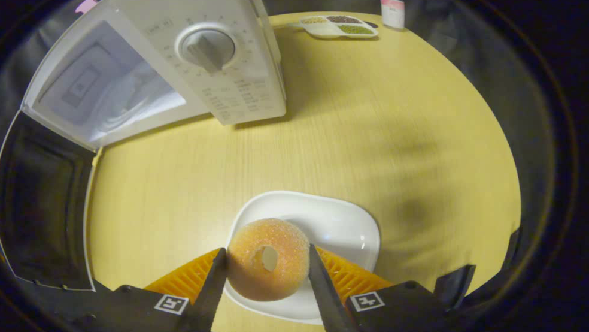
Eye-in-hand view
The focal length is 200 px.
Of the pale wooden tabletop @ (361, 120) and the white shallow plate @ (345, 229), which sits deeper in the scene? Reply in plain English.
Farther: the pale wooden tabletop
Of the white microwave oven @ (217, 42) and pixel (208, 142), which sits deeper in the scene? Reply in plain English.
Farther: pixel (208, 142)
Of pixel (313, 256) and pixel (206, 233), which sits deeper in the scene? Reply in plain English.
Farther: pixel (206, 233)
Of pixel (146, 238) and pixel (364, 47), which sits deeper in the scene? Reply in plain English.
Farther: pixel (364, 47)
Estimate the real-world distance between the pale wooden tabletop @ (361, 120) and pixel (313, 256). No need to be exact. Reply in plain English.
Close to 17 centimetres.
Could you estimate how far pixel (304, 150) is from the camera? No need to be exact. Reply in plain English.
21 centimetres from the camera.
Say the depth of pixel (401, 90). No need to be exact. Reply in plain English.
I'd estimate 22 centimetres.
